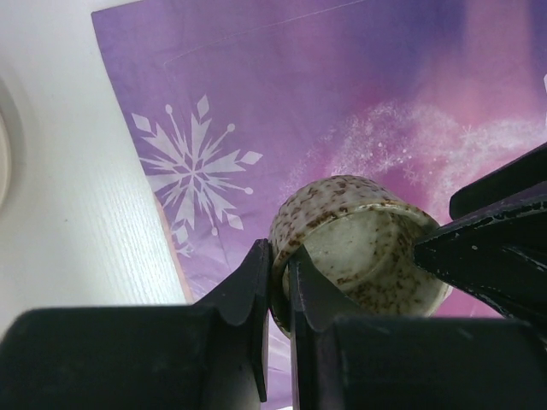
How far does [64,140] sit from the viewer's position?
11.12 inches

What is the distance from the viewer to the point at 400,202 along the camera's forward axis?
115 mm

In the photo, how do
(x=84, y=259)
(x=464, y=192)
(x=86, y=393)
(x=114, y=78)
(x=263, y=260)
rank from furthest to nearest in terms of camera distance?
(x=84, y=259)
(x=114, y=78)
(x=464, y=192)
(x=263, y=260)
(x=86, y=393)

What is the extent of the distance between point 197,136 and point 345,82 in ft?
0.452

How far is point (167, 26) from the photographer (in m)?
0.270

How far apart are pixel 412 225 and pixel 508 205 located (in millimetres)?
56

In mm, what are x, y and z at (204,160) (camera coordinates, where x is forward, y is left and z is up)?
(294, 64, 40)

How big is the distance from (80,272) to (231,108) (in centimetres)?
20.7

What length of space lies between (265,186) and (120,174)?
0.419 feet

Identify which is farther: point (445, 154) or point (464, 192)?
point (445, 154)

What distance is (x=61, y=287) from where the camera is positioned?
310mm

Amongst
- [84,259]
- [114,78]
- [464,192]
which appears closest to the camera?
[464,192]

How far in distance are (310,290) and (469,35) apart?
312mm

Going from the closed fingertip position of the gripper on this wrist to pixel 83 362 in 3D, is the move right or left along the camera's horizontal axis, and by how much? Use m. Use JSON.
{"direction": "left", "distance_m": 0.019}

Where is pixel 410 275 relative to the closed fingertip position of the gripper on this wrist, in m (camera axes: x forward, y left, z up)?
(0.001, -0.059, -0.012)

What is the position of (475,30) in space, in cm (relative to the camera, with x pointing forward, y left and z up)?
(29.2, -17.5, 15.5)

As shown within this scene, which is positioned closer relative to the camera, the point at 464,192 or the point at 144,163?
the point at 464,192

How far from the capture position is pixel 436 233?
11.1 cm

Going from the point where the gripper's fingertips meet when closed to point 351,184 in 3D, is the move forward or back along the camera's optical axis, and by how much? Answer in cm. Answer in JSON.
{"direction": "back", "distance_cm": 2.0}

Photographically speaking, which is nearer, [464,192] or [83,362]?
[83,362]

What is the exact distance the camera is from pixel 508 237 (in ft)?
0.294

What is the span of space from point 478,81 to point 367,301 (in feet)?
0.822

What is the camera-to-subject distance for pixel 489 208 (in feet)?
0.305

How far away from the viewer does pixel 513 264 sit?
94 mm

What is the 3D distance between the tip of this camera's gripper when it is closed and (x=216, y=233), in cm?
17.1

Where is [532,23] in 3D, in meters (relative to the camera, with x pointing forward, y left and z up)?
(0.295, -0.227, 0.163)

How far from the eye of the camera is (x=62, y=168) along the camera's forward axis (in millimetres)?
287
